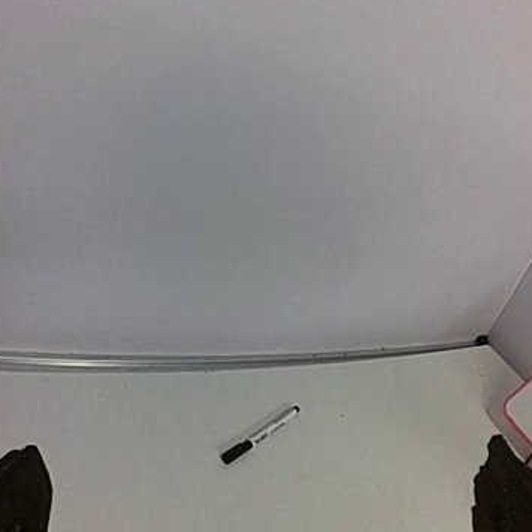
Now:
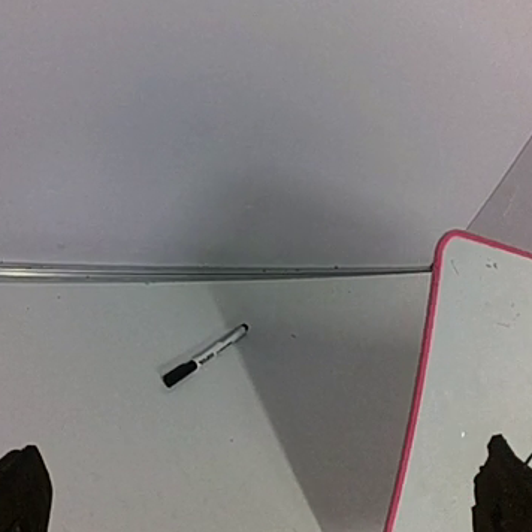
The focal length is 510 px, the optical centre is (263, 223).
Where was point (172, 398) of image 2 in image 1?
[229, 474]
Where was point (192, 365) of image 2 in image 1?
[247, 444]
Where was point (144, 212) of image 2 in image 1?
[201, 308]
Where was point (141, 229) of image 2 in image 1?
[199, 323]
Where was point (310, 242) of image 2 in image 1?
[356, 327]
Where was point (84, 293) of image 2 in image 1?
[148, 382]
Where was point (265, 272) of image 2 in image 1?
[315, 357]
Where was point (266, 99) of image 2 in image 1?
[307, 202]
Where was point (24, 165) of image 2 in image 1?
[92, 269]
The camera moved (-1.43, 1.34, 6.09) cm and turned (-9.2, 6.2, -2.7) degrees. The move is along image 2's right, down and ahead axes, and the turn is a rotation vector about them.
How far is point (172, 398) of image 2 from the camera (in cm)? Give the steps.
Same point in image 1: (229, 474)
Lens distortion: too large to triangulate
Depth ≈ 47.0 cm
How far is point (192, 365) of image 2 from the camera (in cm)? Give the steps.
Same point in image 1: (247, 444)
Lens distortion: too large to triangulate
Depth ≈ 50.4 cm
